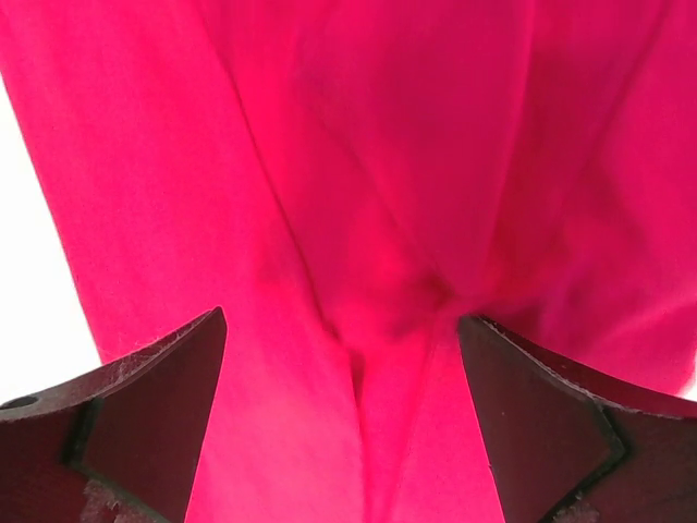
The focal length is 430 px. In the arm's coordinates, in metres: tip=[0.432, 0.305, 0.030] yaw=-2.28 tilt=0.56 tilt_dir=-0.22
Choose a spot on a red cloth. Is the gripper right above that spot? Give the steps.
Red cloth: at (359, 173)
Where the gripper would land: (347, 311)
Offset right in the image ≈ 0.005 m
Offset up in the image ≈ 0.051 m
Image right, in the arm's axes = (cos(yaw), sin(yaw)) = (cos(-2.28), sin(-2.28)) = (-0.651, -0.759)
Image up, in the arm's axes = (-sin(yaw), cos(yaw)) = (0.759, -0.651)
Move = offset right × image right + offset up × image up = 0.005 × (-0.651, -0.759) + 0.051 × (0.759, -0.651) = (0.035, -0.037) m
New position = tip + move = (0.432, 0.305) + (0.035, -0.037) = (0.467, 0.268) m
Length of the move = √(0.035² + (-0.037)²) = 0.051 m
Lined up (within 0.02 m)? 0.051 ≥ 0.02, so no
